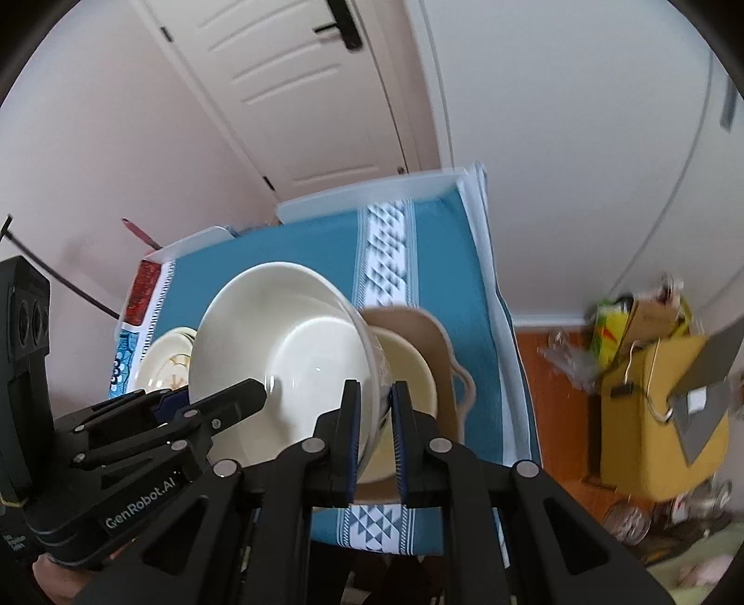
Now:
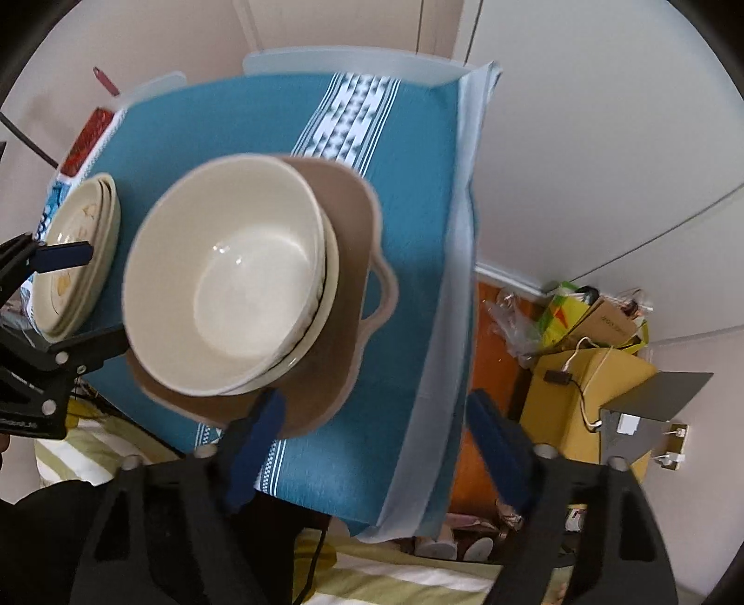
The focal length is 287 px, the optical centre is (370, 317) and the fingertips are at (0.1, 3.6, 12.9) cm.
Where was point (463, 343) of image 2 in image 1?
[525, 402]
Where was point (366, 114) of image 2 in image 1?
[399, 241]
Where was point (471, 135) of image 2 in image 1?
[484, 240]
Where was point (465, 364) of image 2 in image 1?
[530, 417]
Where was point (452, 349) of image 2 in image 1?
[519, 409]
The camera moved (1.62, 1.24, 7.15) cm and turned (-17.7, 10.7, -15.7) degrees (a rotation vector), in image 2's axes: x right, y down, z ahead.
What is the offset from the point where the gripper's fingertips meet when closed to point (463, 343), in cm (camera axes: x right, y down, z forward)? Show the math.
Match in image 1: (525, 402)
Lens distortion: too large to triangulate
Depth by eye ~ 15.3 cm
Right of the camera ~ 5.2 cm
Down from the camera ~ 1.4 cm
Offset = (right, down, depth) - fingertips = (5.2, 1.4, 15.3) - (0.1, 3.6, 12.9) = (5.1, -2.2, 2.4) cm
Would closing now pinch that exact spot? no
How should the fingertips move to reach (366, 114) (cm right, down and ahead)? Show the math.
Match in image 1: (399, 241)
Lens distortion: too large to triangulate
Depth by eye ~ 22.6 cm
Right of the camera ~ -0.4 cm
Down from the camera ~ -19.5 cm
Offset = (right, down, depth) - fingertips = (-0.4, -19.5, 22.6) - (0.1, 3.6, 12.9) = (-0.5, -23.1, 9.7) cm
Would closing now pinch that exact spot? no
